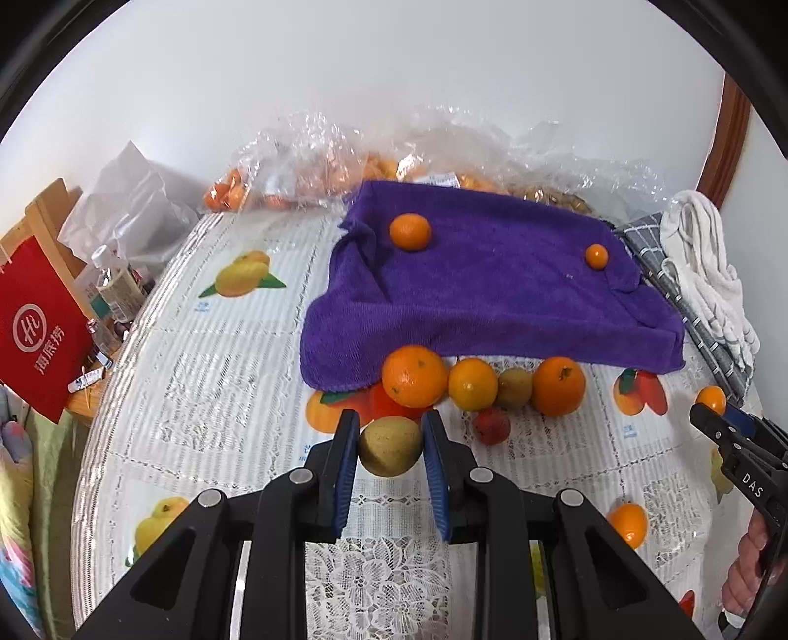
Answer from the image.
What's the depth of the orange at pixel (414, 372) in this frame?
a) 0.32 m b) 1.03 m c) 0.57 m d) 0.18 m

d

Grasp planning: width of the orange at pixel (414, 372)?
a) 0.04 m b) 0.06 m

a

What's the distance to the brownish-yellow round fruit at pixel (389, 445) from the camera position?
a) 0.05 m b) 0.11 m

b

